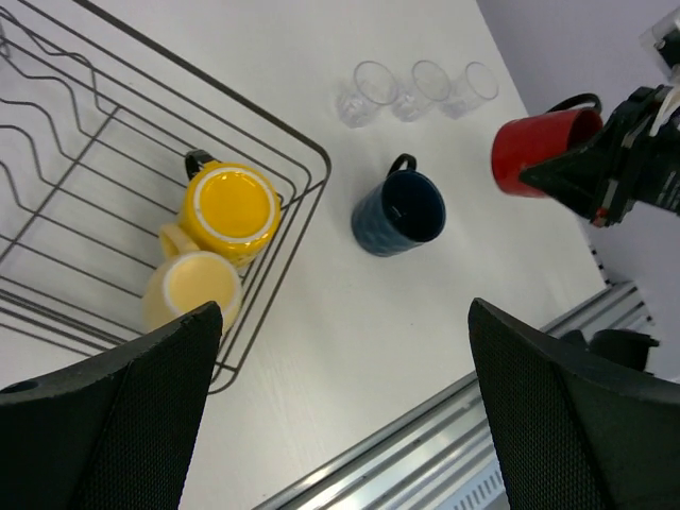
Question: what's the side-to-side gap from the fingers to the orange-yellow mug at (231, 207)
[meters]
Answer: 0.097 meters left

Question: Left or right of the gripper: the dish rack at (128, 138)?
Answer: Left

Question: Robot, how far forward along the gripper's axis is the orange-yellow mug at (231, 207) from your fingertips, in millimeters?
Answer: 179 millimeters

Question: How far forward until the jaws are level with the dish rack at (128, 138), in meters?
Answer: 0.295 meters

